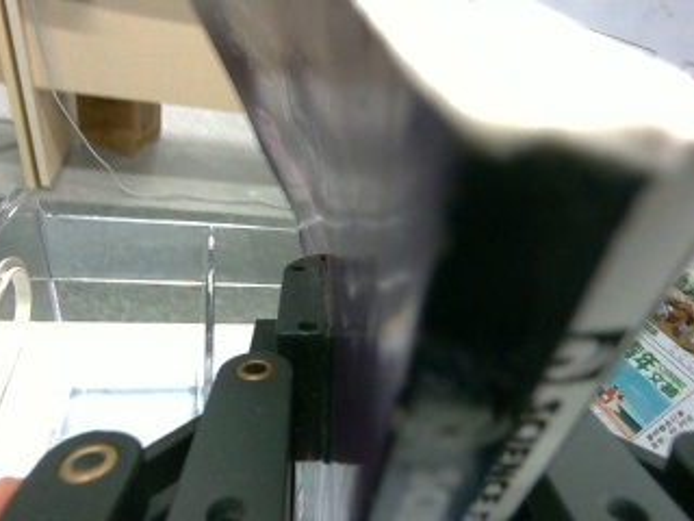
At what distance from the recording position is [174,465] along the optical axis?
6.7cm

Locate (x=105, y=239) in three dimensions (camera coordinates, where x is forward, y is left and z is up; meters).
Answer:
(0.221, 0.117, 0.010)

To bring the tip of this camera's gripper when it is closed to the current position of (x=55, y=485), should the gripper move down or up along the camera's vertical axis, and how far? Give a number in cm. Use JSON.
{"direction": "down", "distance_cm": 1.8}

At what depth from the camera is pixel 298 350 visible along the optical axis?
82 mm

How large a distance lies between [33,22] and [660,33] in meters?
1.443

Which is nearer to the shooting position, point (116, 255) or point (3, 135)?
point (116, 255)

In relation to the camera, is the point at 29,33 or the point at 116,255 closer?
the point at 116,255

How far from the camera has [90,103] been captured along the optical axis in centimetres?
155.8

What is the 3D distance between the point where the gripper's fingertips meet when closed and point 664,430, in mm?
112

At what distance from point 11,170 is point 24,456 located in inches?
61.98

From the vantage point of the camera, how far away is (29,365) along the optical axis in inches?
11.12

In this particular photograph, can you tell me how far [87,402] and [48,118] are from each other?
1425mm

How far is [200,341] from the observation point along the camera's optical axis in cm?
33.1

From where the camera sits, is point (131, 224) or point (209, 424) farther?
point (131, 224)

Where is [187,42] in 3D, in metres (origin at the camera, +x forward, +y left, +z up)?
(1.249, 0.433, 0.591)

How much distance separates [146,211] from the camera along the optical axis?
1.474 metres

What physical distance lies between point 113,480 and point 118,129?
1840mm

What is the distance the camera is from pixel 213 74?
4.344ft

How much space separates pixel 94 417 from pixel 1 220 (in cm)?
14.7

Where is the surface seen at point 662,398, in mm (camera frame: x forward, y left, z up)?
(150, -98, -43)

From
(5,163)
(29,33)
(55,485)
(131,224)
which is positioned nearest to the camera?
(55,485)

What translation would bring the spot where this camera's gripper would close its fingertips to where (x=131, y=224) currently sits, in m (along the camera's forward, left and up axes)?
(0.108, 0.108, 0.025)

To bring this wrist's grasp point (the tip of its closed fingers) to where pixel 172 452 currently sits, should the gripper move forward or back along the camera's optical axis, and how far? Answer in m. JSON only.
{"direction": "back", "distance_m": 0.047}

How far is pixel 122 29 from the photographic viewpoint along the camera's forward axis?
119.2cm

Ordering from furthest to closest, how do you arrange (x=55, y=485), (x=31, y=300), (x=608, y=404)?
(x=31, y=300) → (x=608, y=404) → (x=55, y=485)

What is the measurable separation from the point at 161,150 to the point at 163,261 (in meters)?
1.724

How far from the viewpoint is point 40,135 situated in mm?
1345
